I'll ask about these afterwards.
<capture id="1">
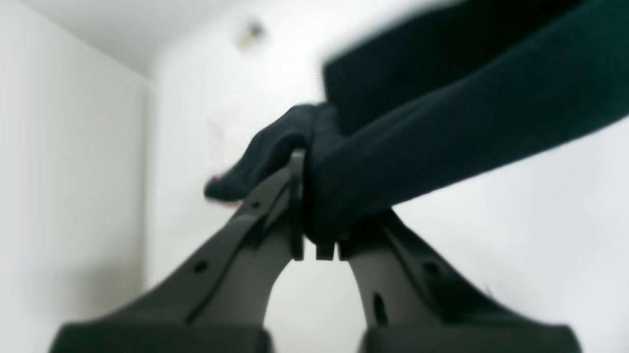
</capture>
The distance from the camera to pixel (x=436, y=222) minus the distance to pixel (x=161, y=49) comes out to -32.1 cm.
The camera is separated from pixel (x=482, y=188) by 26.0 cm.
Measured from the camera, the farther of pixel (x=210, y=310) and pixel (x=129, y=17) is pixel (x=129, y=17).
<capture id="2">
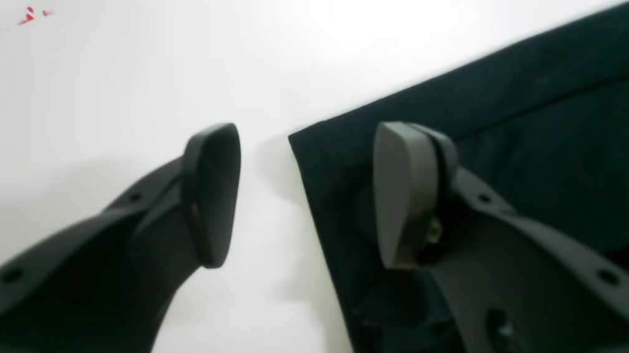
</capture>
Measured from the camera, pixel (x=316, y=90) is 17.7 cm away.
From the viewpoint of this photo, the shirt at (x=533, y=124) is 16.3 cm away.
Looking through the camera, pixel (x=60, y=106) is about 20.9 cm away.
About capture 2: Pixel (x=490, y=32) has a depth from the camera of 15.8 cm.
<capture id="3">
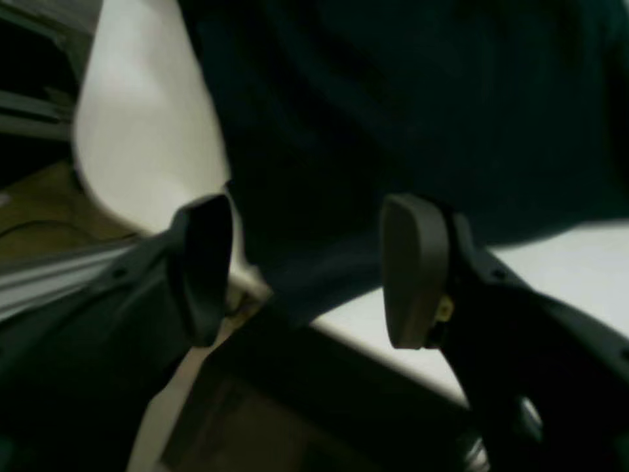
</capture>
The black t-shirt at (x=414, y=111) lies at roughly 18.1 cm from the camera.
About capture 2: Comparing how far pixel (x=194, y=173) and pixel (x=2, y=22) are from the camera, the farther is pixel (x=2, y=22).
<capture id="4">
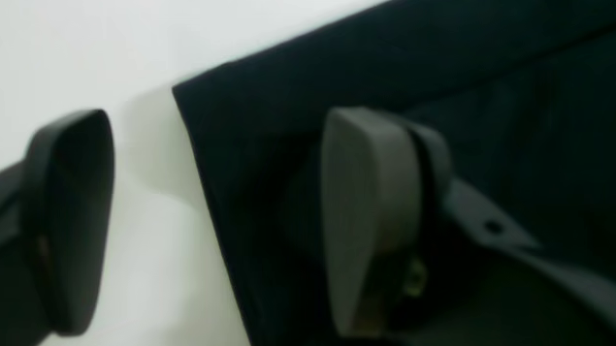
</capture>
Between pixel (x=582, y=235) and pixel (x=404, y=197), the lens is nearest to pixel (x=404, y=197).
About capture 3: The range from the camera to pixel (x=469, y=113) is 17.5 cm.
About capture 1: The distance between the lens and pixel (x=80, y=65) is 51.1 cm.
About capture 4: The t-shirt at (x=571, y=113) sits 17.2 cm from the camera.
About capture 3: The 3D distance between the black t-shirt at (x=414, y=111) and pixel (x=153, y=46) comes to 16.1 cm.
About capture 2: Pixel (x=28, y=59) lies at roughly 20.9 cm from the camera.
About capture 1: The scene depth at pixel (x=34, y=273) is 40.2 cm.
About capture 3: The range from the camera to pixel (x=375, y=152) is 18.5 cm.
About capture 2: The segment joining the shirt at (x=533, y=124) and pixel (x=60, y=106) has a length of 27.0 cm.
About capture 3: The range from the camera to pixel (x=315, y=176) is 19.2 cm.
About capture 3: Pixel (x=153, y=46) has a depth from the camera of 21.6 cm.
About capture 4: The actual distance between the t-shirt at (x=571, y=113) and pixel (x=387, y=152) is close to 10.8 cm.
